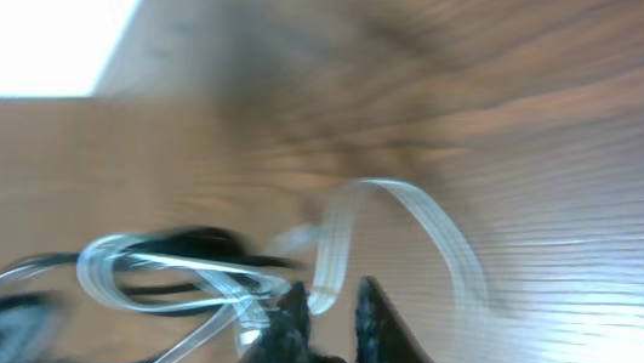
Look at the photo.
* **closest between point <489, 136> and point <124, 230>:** point <489, 136>
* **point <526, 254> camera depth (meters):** 0.21
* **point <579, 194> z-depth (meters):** 0.19
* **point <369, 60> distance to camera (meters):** 0.28
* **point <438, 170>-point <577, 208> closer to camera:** point <577, 208>
